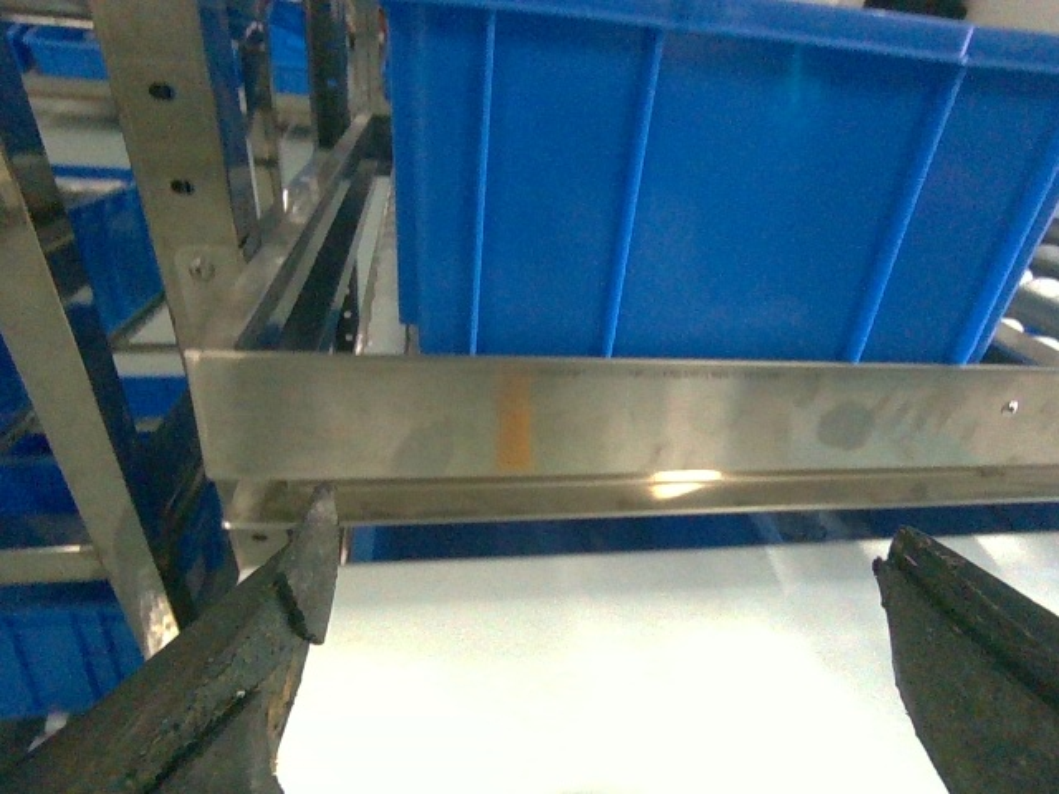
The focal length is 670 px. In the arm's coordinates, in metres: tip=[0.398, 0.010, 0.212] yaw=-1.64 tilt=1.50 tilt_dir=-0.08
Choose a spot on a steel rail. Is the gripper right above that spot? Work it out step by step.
Steel rail: pixel (662, 429)
Spot straight below the gripper: below the image
Offset right in the image ≈ 0.065 m
Offset up in the image ≈ 0.207 m
Image right, in the arm's axes = (cos(yaw), sin(yaw)) = (cos(-1.64), sin(-1.64)) = (-0.069, -0.998)
Image up, in the arm's axes = (-sin(yaw), cos(yaw)) = (0.998, -0.069)
Move = offset right * image right + offset up * image up = 0.065 * (-0.069, -0.998) + 0.207 * (0.998, -0.069) = (0.202, -0.079) m
New position = tip + move = (0.398, 0.010) + (0.202, -0.079) = (0.600, -0.069) m
Distance to move = sqrt(0.202^2 + (-0.079)^2) = 0.217 m
Lined up (within 0.02 m)? 0.217 >= 0.02, so no
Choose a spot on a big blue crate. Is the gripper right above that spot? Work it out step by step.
Big blue crate: pixel (695, 184)
Spot straight below the gripper: below the image
Offset right in the image ≈ 0.061 m
Offset up in the image ≈ 0.226 m
Image right, in the arm's axes = (cos(yaw), sin(yaw)) = (cos(-1.64), sin(-1.64)) = (-0.069, -0.998)
Image up, in the arm's axes = (-sin(yaw), cos(yaw)) = (0.998, -0.069)
Move = offset right * image right + offset up * image up = 0.061 * (-0.069, -0.998) + 0.226 * (0.998, -0.069) = (0.221, -0.076) m
New position = tip + move = (0.398, 0.010) + (0.221, -0.076) = (0.619, -0.066) m
Distance to move = sqrt(0.221^2 + (-0.076)^2) = 0.234 m
Lined up (within 0.02 m)? 0.234 >= 0.02, so no
